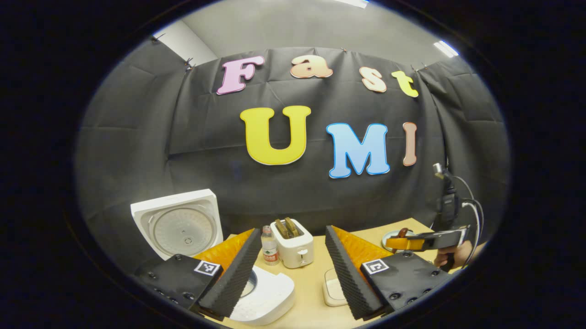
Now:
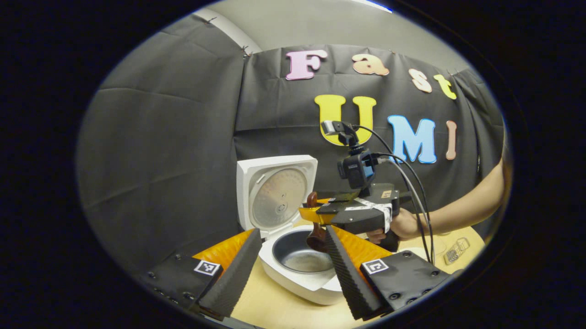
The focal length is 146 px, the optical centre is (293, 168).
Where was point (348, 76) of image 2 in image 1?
[282, 82]
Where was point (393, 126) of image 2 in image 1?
[332, 137]
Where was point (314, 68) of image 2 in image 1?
[246, 78]
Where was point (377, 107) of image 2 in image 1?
[313, 116]
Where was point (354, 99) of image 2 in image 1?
[284, 110]
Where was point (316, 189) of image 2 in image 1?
[249, 211]
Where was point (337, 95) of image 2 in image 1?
[264, 108]
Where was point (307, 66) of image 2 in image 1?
[240, 76]
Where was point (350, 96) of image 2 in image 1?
[280, 107]
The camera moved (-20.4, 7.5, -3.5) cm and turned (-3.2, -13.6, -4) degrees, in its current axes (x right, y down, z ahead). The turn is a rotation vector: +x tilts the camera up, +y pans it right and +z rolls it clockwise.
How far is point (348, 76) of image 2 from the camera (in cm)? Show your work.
Match in image 1: (282, 82)
Lens distortion: too large to triangulate
Depth ≈ 67.9 cm
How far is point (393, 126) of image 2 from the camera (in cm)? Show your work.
Match in image 1: (332, 137)
Lens distortion: too large to triangulate
Depth ≈ 67.2 cm
